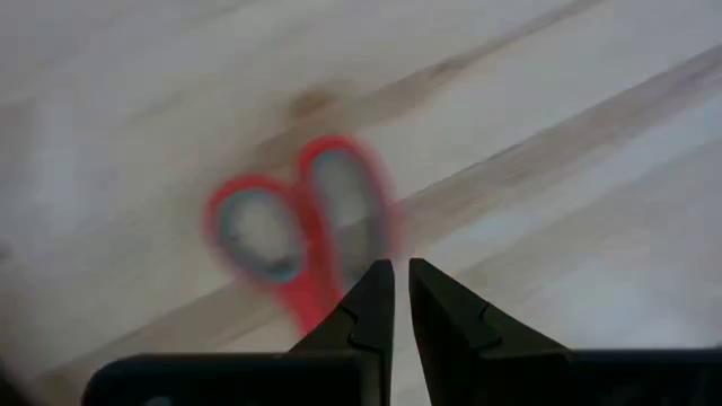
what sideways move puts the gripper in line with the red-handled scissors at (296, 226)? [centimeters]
Roughly 3.8 cm left for the red-handled scissors at (296, 226).
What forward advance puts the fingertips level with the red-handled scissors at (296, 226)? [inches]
Close to 1.7 in.
